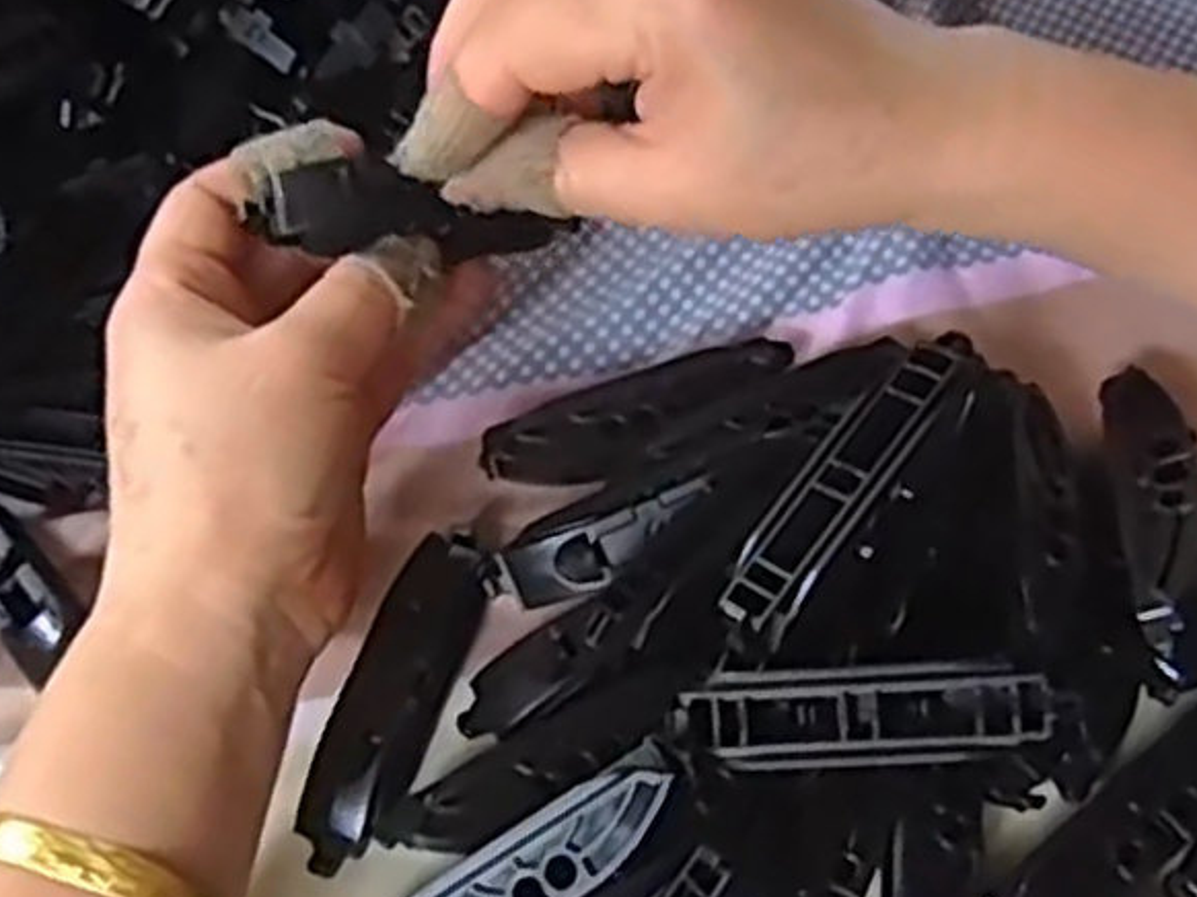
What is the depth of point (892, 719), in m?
0.278
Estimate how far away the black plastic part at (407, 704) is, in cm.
32.1
